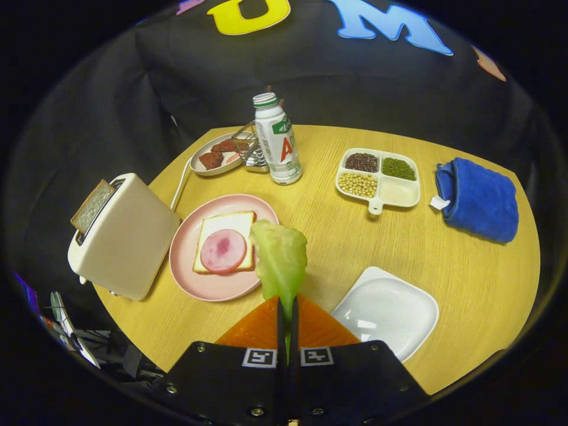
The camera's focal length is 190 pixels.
1. What depth does the camera see pixel (358, 131) at?
[A] 29.3 cm
[B] 68.1 cm
[C] 44.7 cm
[C]
2. Which sits further from the lens, pixel (352, 121) or pixel (196, 254)?
[A] pixel (196, 254)
[B] pixel (352, 121)
[B]
3. Which is more close to camera, pixel (426, 154) or pixel (327, 78)?
[A] pixel (426, 154)
[B] pixel (327, 78)
[A]
4. Pixel (196, 254) and pixel (229, 289): distance?
[A] 9.1 cm
[B] 4.3 cm
[A]
5. Quick sanity check: pixel (229, 289) more than 10 cm out from the camera?
[A] No
[B] Yes
[B]
6. What distance separates pixel (350, 244) from the camera?
[A] 81.3 cm
[B] 25.8 cm
[C] 45.8 cm
[B]
